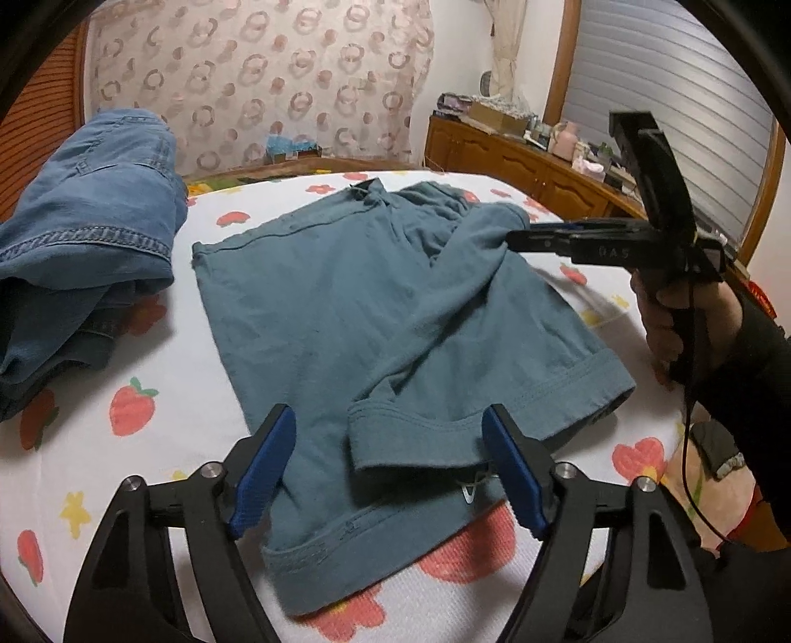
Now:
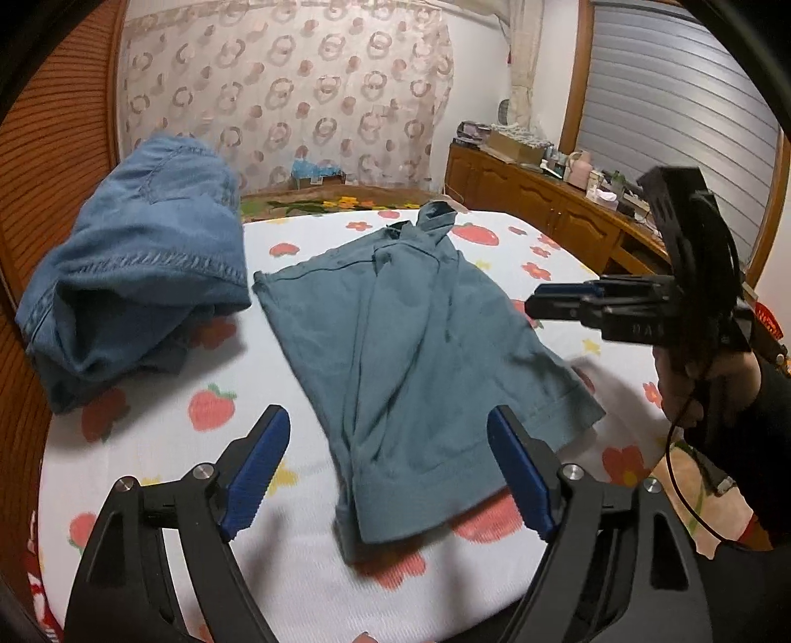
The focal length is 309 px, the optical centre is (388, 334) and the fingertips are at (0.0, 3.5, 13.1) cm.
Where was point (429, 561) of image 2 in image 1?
[391, 610]
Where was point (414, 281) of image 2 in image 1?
[377, 242]
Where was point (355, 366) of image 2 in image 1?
[292, 350]
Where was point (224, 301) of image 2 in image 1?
[140, 278]
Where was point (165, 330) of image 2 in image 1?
[80, 318]
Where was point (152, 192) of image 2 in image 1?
[86, 167]
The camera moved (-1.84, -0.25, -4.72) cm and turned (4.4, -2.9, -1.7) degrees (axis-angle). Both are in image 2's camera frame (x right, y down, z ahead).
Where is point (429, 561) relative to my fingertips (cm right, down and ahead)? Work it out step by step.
In image 1: (391, 610)
Lens distortion: too large to triangulate
Depth by eye ≈ 11.8 cm
Right of the camera ≈ 2.0 cm
Down from the camera ≈ 10.9 cm
Offset = (right, down, depth) - fingertips = (2.0, 10.9, 11.8) - (0.0, 3.5, 13.1) = (2.0, 7.4, -1.3) cm
If I closed now, would that point be between the fingertips? no
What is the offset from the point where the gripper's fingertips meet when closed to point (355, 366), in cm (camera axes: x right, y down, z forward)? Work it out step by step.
In image 1: (292, 350)
Lens distortion: small
Corrected for the turn = (292, 350) rotated by (-4.4, 2.9, 1.7) degrees = (308, 371)
Parallax in x = 308 - 355 = -47 px
Pixels from centre = 308 - 388 = -80 px
Depth = (focal length × move right - pixels from centre × move ahead) / parallax = (309 × (-1.84) - (-80) × (-4.72)) / (-47) = (-568.56 - 377.6) / (-47) = -946.16 / (-47) = 20.1 cm
Right of the camera = (x - centre x) × depth / focal length = (355 - 388) × 20.1 / 309 = -2.1 cm
Down from the camera = (y - centre y) × depth / focal length = (366 - 334) × 20.1 / 309 = 2.1 cm
Offset = (right, down, depth) - fingertips = (-2.1, 2.1, 20.1) - (0.0, 3.5, 13.1) = (-2.1, -1.4, 7.0) cm
If I closed now, would that point be between the fingertips? no
